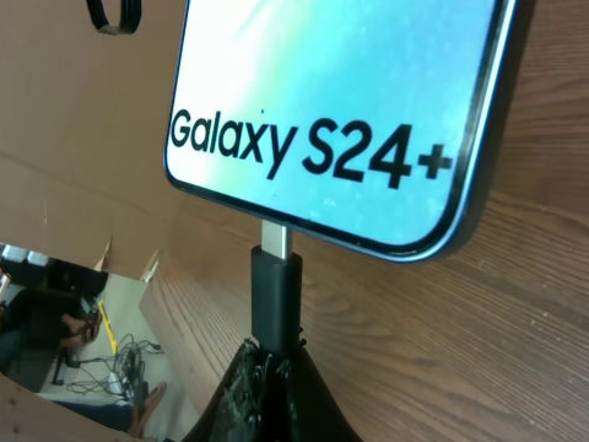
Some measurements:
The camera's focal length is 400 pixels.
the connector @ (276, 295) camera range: 84 mm
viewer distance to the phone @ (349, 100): 62 mm
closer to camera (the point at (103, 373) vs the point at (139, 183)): the point at (139, 183)
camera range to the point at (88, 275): 3320 mm
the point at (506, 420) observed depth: 311 mm
